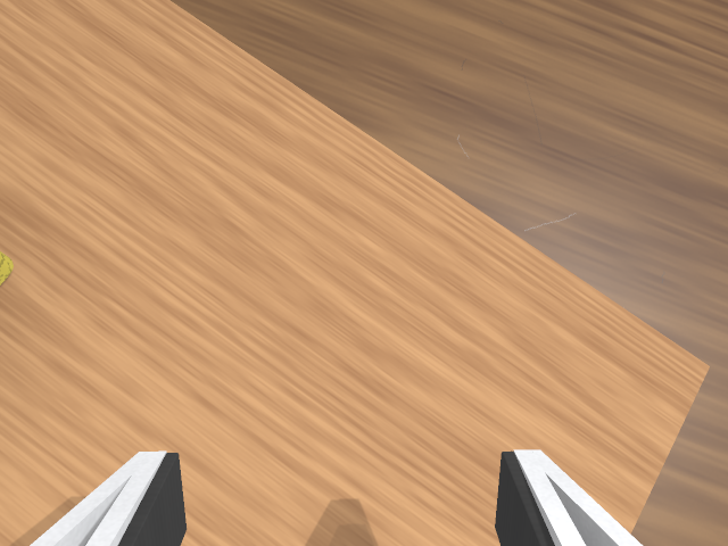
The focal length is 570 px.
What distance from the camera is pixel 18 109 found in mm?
181

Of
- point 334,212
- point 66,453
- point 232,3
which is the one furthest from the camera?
point 232,3

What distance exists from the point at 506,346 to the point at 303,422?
2.56 inches

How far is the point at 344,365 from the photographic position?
0.167 m

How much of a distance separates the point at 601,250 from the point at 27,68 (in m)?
0.196

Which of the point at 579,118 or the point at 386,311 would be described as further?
the point at 579,118

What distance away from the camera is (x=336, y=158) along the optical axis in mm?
188

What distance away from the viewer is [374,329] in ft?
0.562

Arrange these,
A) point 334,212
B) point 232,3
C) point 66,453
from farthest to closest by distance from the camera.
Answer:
1. point 232,3
2. point 334,212
3. point 66,453

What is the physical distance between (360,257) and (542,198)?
0.216 feet

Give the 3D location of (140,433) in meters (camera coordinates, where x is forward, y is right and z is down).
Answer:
(0.155, -0.061, 0.044)

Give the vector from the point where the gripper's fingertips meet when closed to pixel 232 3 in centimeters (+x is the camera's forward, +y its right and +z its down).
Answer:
(9.7, -4.2, -13.6)

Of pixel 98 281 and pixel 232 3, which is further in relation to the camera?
pixel 232 3

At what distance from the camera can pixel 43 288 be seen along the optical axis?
0.540 feet

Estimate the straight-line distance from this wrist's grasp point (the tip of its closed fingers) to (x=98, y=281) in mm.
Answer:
102

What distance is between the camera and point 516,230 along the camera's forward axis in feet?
0.616

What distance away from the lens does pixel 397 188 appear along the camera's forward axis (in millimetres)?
187

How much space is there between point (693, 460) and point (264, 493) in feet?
0.412

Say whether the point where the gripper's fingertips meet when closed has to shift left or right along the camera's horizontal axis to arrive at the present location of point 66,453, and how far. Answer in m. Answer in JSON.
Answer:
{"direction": "left", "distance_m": 0.075}

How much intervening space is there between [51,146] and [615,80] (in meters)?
0.196

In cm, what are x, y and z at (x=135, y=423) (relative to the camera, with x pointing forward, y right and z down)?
(15.6, -6.2, 4.1)

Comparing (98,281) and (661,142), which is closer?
(98,281)

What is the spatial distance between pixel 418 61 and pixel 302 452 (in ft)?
0.453

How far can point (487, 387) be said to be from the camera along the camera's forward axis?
170 mm

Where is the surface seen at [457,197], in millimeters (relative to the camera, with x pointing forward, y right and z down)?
(188, 31, -25)

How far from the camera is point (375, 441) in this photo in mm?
161
